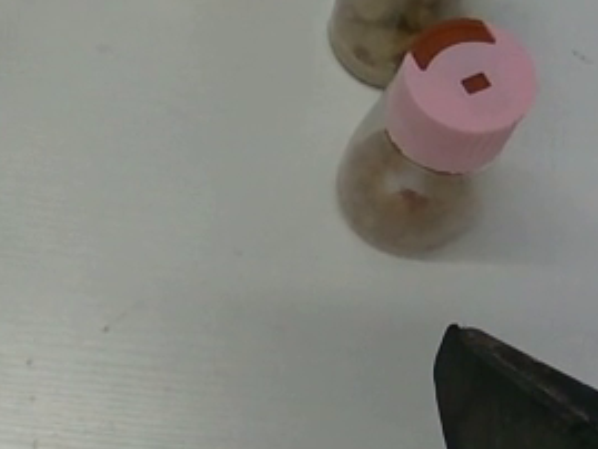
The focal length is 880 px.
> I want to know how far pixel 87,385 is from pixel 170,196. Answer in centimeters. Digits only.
9.3
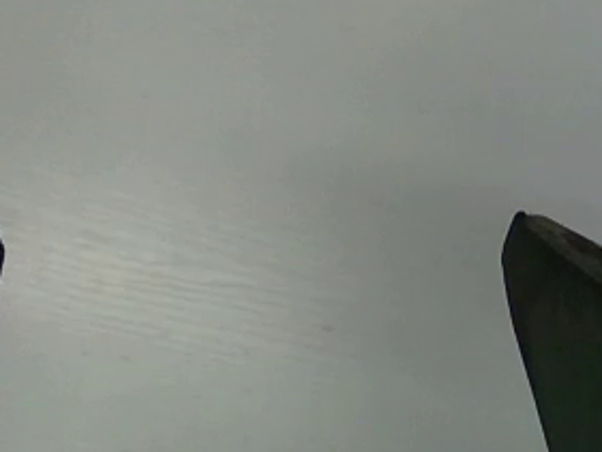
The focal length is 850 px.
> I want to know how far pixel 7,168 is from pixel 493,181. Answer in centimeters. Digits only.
22.2
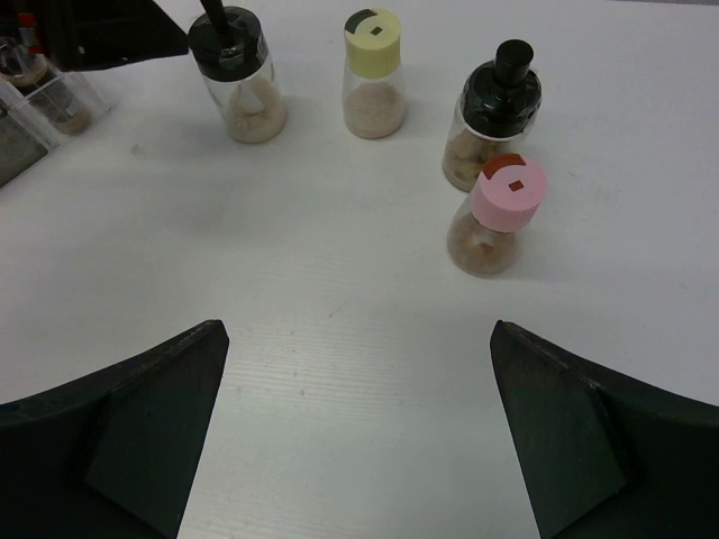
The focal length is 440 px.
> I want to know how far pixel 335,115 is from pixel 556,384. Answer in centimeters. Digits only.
40.8
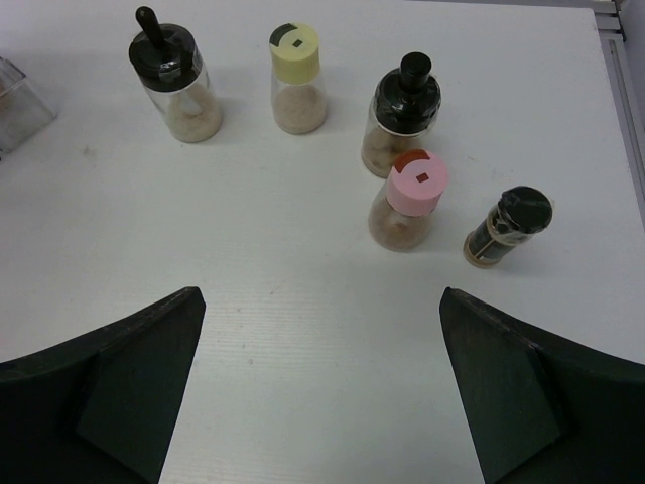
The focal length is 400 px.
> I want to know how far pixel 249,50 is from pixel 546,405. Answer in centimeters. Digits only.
51.5
